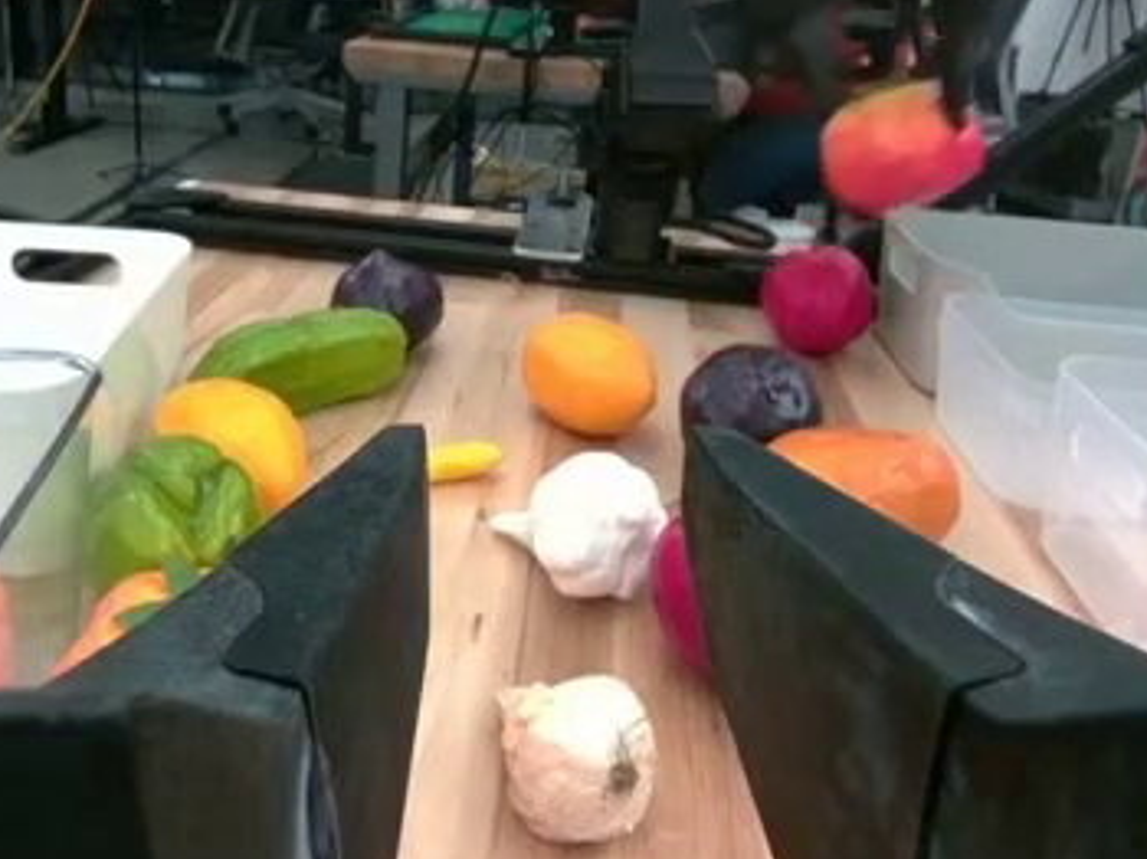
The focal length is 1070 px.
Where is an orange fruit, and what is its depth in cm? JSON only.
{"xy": [591, 378], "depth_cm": 52.4}
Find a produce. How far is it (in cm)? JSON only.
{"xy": [575, 726], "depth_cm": 29.8}
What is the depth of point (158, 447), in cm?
39.0
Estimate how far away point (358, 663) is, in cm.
7.0
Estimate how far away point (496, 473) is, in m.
0.503
